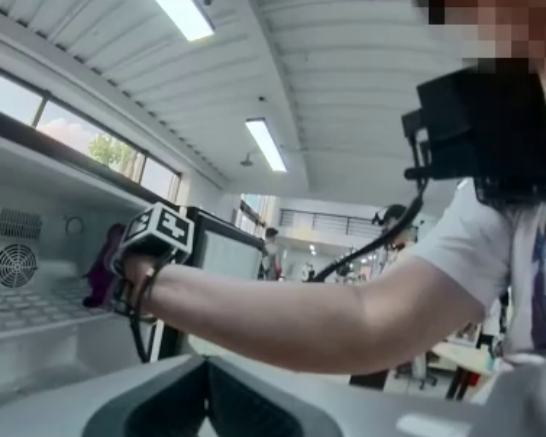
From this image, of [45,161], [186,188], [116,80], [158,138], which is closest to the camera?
[45,161]

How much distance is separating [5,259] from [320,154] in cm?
337.4

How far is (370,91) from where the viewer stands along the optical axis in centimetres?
197.7

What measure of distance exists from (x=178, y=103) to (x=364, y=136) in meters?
2.224

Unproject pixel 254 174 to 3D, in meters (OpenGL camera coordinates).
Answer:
(-0.351, 0.882, -4.403)

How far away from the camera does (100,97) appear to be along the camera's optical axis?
1835 millimetres

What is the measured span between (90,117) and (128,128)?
510 mm

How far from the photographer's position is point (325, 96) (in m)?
2.137

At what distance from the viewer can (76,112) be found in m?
1.832

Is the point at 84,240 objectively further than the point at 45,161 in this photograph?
Yes

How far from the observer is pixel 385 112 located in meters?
2.192

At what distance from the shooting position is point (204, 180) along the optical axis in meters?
4.116

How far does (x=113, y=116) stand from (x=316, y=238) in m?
3.994

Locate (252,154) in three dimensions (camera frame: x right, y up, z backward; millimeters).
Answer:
(-297, 1047, -3566)

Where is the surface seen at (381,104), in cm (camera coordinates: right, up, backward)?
(110.0, 110.6, -210.5)

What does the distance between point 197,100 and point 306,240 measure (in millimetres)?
3202

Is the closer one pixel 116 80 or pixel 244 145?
pixel 116 80

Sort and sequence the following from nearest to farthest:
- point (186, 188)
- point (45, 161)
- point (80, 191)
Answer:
point (45, 161) → point (80, 191) → point (186, 188)

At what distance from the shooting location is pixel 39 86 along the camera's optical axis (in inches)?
51.22

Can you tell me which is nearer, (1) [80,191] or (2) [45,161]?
(2) [45,161]

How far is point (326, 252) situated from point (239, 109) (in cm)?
318.4

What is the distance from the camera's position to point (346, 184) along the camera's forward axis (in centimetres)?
406.1

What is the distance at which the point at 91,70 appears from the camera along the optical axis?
1.616 metres
